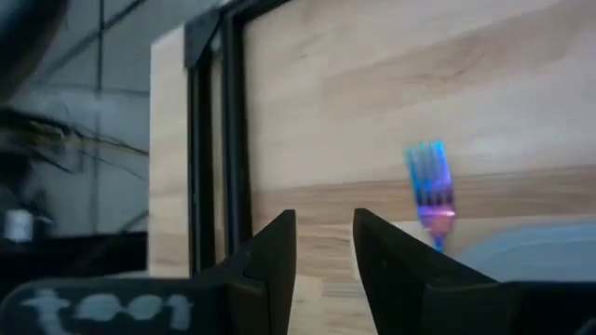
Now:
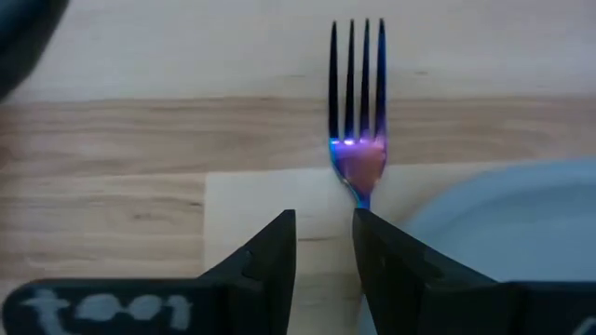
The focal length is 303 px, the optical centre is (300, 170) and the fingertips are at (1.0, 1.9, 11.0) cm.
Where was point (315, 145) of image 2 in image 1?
[409, 207]
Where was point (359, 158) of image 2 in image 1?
[434, 215]
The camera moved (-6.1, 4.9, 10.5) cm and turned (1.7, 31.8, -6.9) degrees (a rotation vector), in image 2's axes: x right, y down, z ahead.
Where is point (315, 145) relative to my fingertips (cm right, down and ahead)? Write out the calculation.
Same point in image 1: (409, 207)
Lens distortion: small
Without the rotation = (409, 207) rotated by (-1.7, -31.8, 6.9) degrees = (230, 217)
Disparity in x = 230 - 315 = -85 px
Pixels from centre = 230 - 300 = -70 px
Depth = (focal length * move right - pixels from centre * move ahead) / disparity = (303 * (-6.1) - (-70) * 10.5) / (-85) = (-1848.3 - (-735)) / (-85) = -1113.3 / (-85) = 13.1 cm
Right of the camera = (x - centre x) * depth / focal length = (315 - 300) * 13.1 / 303 = 0.6 cm
Down from the camera = (y - centre y) * depth / focal length = (145 - 170) * 13.1 / 303 = -1.1 cm
From the fingertips = (right, down, depth) - fingertips = (0.6, -1.1, 13.1) - (1.0, 1.9, 11.0) = (-0.4, -3.0, 2.1) cm
Between the fingers? no
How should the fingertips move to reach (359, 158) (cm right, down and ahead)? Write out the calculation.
Same point in image 1: (434, 215)
Lens distortion: small
Without the rotation = (434, 215) rotated by (-1.7, -31.8, 6.9) degrees = (252, 226)
Disparity in x = 252 - 359 = -107 px
Pixels from centre = 252 - 300 = -48 px
Depth = (focal length * move right - pixels from centre * move ahead) / disparity = (303 * (-6.1) - (-48) * 10.5) / (-107) = (-1848.3 - (-504)) / (-107) = -1344.3 / (-107) = 12.6 cm
Right of the camera = (x - centre x) * depth / focal length = (359 - 300) * 12.6 / 303 = 2.5 cm
Down from the camera = (y - centre y) * depth / focal length = (158 - 170) * 12.6 / 303 = -0.5 cm
From the fingertips = (right, down, depth) - fingertips = (2.5, -0.5, 12.6) - (1.0, 1.9, 11.0) = (1.5, -2.4, 1.6) cm
Between the fingers? no
